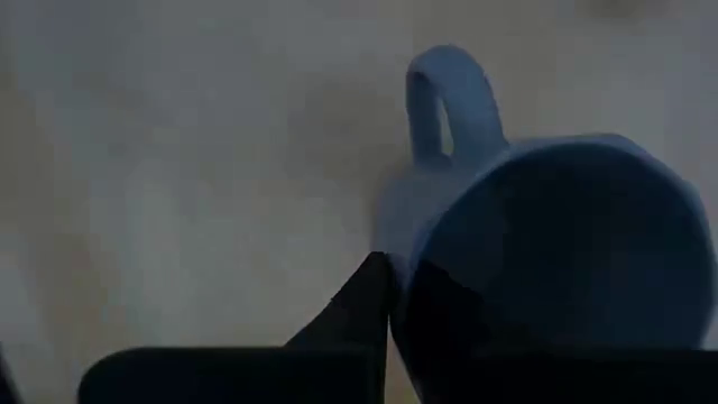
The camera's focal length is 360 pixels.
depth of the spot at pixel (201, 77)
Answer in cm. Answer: 17.6 cm from the camera.
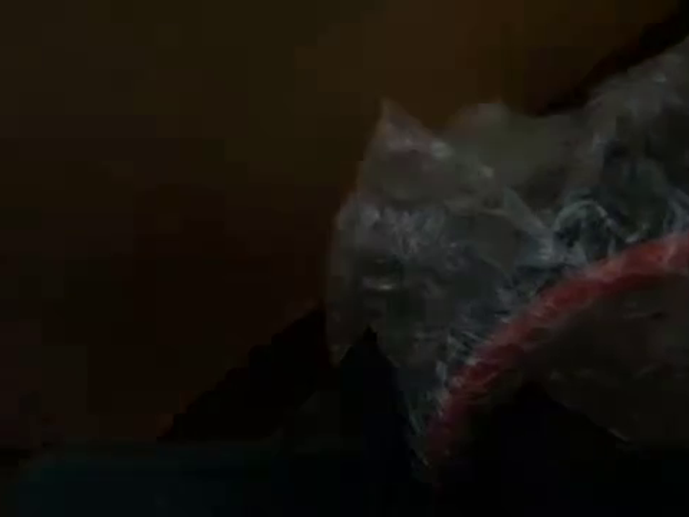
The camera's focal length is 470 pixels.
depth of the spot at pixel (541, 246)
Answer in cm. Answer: 7.6 cm from the camera.
